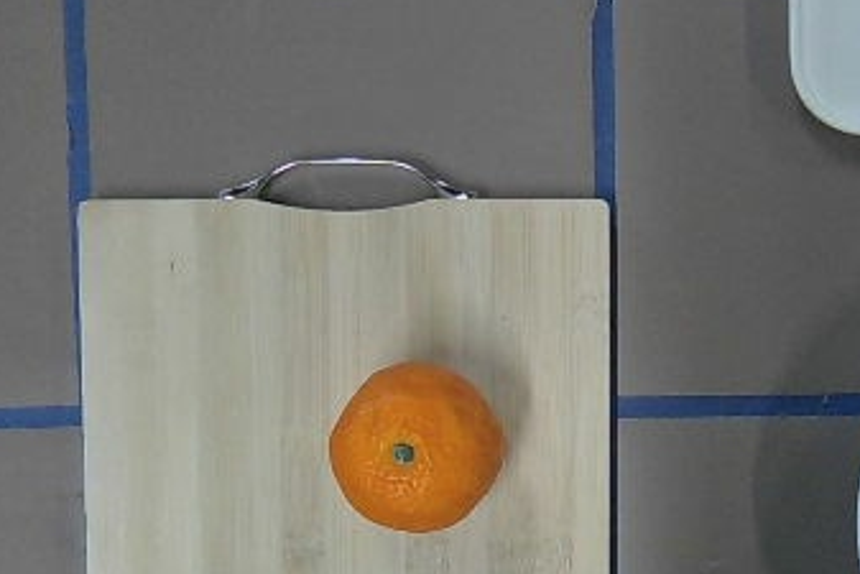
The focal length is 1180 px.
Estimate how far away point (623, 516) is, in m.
0.555
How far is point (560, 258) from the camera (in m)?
0.537
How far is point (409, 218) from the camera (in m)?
0.539
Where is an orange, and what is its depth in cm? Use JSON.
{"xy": [417, 442], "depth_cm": 47.4}
